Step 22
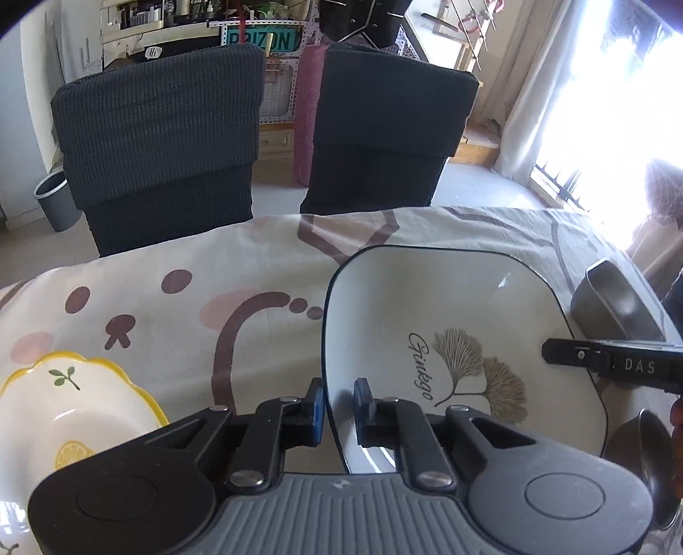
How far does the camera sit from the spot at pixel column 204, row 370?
Around 0.175 m.
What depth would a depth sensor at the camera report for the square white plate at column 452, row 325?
Around 0.198 m.
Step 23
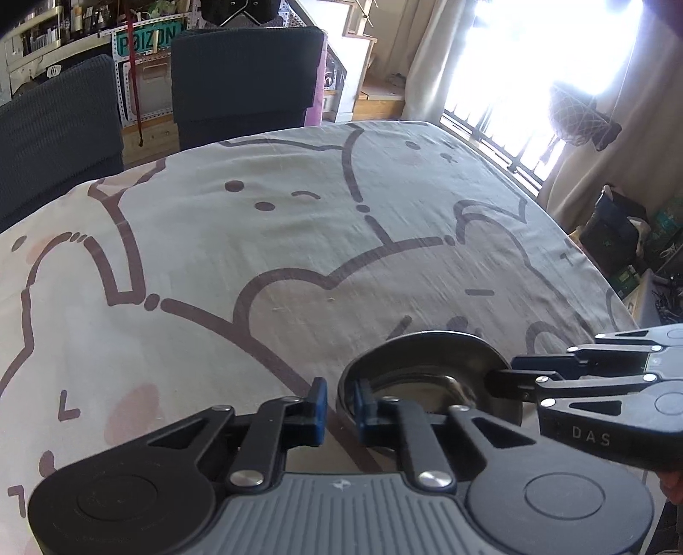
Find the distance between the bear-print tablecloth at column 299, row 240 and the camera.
Around 0.271 m.
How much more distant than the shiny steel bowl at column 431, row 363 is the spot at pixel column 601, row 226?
Around 1.059 m.
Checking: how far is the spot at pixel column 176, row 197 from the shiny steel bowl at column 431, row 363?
Around 0.274 m.
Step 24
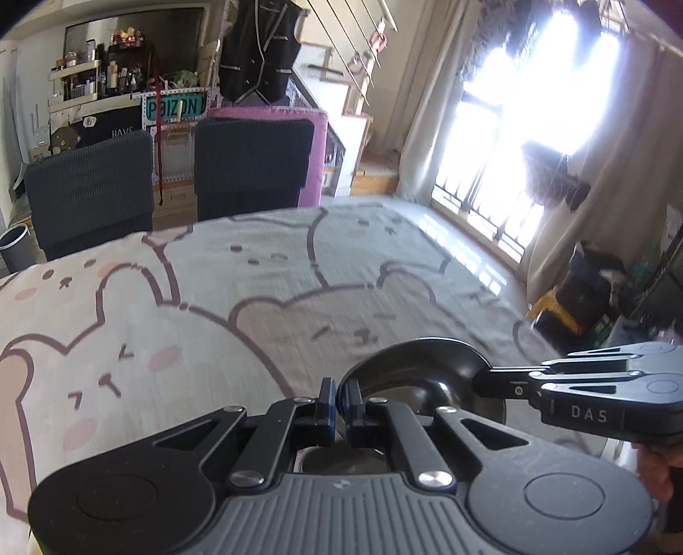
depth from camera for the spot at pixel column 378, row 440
Around 0.097 m.
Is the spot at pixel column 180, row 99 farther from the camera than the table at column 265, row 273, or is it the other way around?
The spot at pixel column 180, row 99.
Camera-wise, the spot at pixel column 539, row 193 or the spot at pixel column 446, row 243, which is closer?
The spot at pixel column 539, row 193.
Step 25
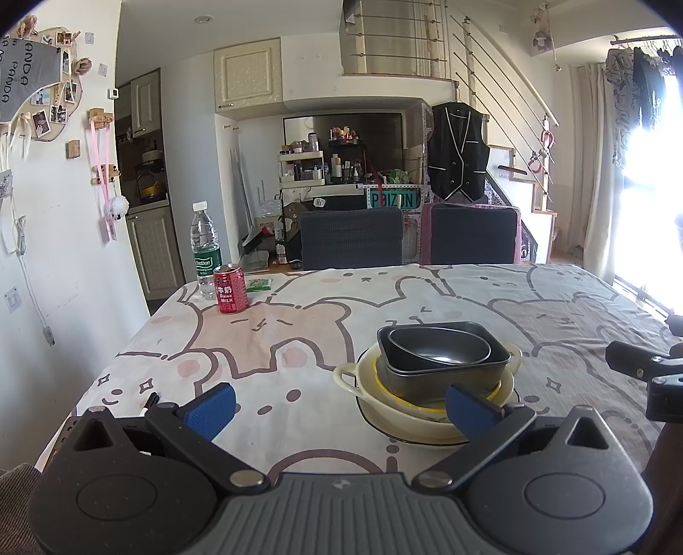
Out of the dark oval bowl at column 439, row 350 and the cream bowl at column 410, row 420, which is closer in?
The cream bowl.
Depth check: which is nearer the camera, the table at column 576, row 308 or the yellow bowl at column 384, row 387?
The yellow bowl.
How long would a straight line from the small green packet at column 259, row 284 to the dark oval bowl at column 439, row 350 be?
Around 0.528 m.
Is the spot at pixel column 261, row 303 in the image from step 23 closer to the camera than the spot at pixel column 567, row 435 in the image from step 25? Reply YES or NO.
NO.
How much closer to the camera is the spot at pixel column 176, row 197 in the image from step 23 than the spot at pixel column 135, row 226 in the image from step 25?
1.876 m.
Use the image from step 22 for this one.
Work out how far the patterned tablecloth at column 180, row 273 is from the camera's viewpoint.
Around 0.211 m.
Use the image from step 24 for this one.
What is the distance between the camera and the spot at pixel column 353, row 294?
Around 0.482 m.
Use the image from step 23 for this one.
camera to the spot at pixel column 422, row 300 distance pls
Around 0.261 m.
